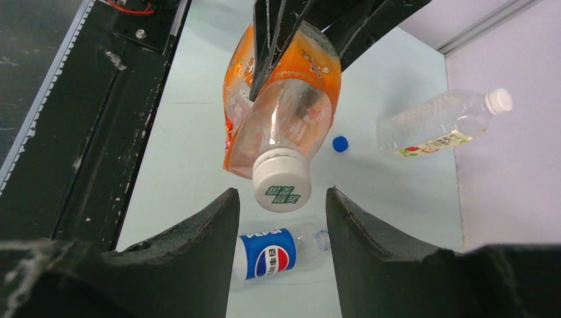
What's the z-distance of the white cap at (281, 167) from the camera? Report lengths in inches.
The depth is 5.4 in.
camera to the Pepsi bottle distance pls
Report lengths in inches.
About 15.4 in from the camera.
